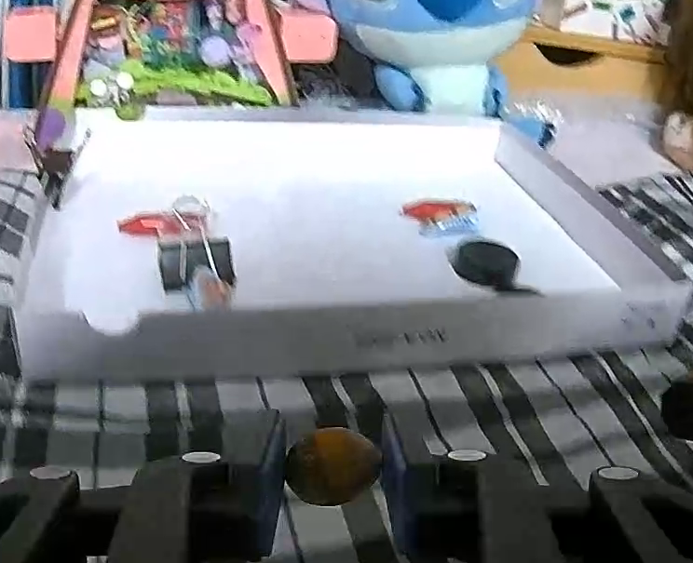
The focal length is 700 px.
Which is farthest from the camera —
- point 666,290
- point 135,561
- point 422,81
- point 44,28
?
point 422,81

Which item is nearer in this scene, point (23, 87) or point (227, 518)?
point (227, 518)

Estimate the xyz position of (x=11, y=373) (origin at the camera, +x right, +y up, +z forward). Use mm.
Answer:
(-127, -36, 242)

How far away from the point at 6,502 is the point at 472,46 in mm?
451

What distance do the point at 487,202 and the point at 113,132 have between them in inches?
9.62

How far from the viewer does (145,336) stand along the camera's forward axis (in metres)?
0.246

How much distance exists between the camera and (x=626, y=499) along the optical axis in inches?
3.33

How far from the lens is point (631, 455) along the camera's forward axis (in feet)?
0.836

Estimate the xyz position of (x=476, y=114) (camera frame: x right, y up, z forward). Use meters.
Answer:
(0.096, 0.122, 0.496)

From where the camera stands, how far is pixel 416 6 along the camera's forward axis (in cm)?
43.8

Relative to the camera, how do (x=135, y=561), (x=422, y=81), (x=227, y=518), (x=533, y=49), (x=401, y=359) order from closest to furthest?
(x=135, y=561) < (x=227, y=518) < (x=401, y=359) < (x=422, y=81) < (x=533, y=49)

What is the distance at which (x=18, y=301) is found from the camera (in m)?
0.237

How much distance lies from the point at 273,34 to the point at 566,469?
12.59 inches

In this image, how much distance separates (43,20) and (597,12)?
484mm

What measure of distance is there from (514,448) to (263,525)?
0.176 meters

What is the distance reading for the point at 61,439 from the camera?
0.223 metres

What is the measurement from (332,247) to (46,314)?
0.545ft

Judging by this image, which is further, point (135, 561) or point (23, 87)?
point (23, 87)

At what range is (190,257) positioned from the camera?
0.315 meters

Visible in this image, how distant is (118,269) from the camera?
1.037 feet

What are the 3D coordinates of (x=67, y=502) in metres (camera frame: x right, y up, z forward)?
(-0.037, -0.030, 0.084)

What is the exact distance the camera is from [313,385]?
27.0cm

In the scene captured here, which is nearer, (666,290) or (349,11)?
(666,290)
